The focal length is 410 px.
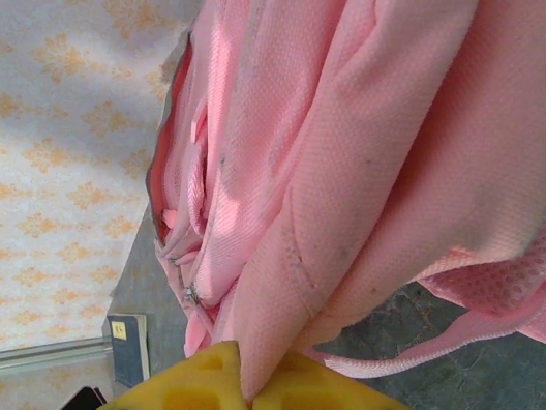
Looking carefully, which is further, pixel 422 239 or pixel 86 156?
pixel 86 156

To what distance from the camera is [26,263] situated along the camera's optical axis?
25.77 inches

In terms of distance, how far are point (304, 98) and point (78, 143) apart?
0.517 m

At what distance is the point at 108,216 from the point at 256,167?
61.7cm

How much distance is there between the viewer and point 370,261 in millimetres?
75

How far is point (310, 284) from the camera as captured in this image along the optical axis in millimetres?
71

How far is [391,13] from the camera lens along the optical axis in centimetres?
6.5

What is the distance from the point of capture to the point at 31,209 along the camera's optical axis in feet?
1.883

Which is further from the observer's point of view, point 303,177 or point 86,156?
point 86,156

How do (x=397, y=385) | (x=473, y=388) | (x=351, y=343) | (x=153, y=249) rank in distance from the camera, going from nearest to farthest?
(x=473, y=388), (x=397, y=385), (x=351, y=343), (x=153, y=249)

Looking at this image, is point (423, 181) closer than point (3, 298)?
Yes

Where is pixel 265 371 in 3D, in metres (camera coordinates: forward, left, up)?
(0.074, 0.001, -0.031)

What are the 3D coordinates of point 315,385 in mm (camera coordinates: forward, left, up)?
(72, -8, -32)

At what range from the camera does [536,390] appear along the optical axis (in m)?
0.200

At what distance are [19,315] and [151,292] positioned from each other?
12.96 inches

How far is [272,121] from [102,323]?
0.943 meters

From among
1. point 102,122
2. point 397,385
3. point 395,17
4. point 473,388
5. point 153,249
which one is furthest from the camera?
point 153,249

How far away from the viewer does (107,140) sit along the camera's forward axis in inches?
21.08

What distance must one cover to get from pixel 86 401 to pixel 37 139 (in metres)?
0.379

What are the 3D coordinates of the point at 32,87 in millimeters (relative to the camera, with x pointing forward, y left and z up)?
(444, 272, 133)

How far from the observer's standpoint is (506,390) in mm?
211

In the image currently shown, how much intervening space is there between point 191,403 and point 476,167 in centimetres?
6.6

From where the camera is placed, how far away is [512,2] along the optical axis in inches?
2.79
